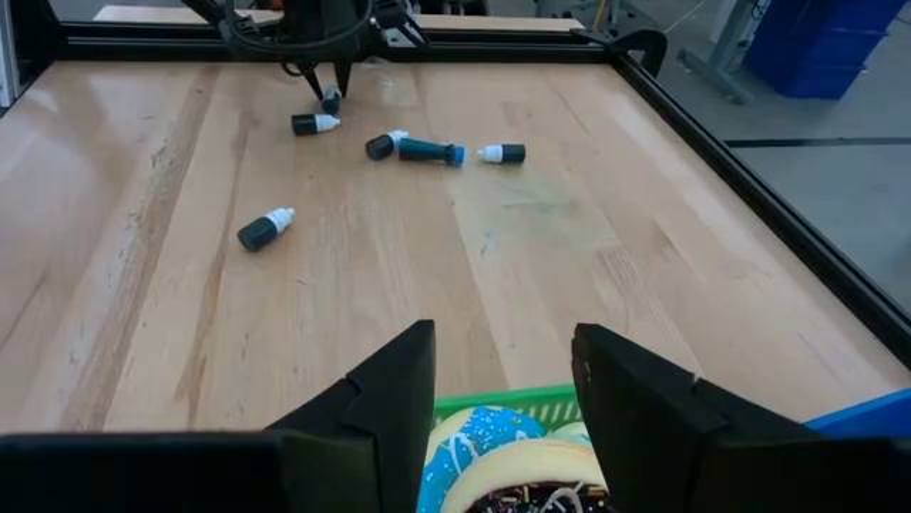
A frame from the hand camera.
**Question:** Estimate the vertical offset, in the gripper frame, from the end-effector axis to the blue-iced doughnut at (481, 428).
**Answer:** down by 8.9 centimeters

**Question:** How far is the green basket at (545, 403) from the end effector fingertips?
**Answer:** roughly 14.4 centimeters

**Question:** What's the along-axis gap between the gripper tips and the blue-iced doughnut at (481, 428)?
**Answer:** roughly 7.2 centimeters

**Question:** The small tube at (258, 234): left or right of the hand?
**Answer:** left

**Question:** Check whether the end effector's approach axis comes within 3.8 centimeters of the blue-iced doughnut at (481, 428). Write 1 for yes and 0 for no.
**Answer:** 0

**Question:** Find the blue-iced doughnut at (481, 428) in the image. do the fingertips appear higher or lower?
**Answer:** higher

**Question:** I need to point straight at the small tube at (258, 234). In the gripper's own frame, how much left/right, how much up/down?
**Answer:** left by 16.4 centimeters; down by 5.1 centimeters

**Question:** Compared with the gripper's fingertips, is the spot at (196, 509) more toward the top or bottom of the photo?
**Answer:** bottom

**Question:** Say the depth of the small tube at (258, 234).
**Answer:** roughly 35.3 centimeters

